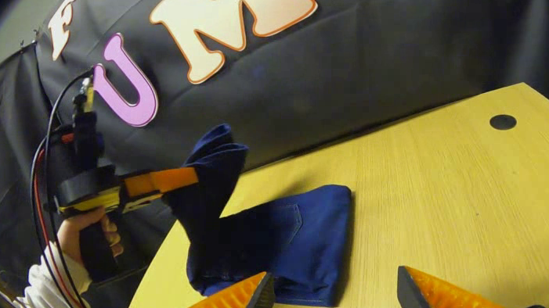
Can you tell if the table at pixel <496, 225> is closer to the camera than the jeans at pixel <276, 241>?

Yes

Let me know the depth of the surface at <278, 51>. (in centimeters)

Maybe 54.7cm.

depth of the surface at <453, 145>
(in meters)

Approximately 0.388m.

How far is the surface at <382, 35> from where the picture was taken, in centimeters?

Roughly 45.3cm from the viewpoint.

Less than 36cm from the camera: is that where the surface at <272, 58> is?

No

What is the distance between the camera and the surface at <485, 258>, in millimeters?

Approximately 197mm.

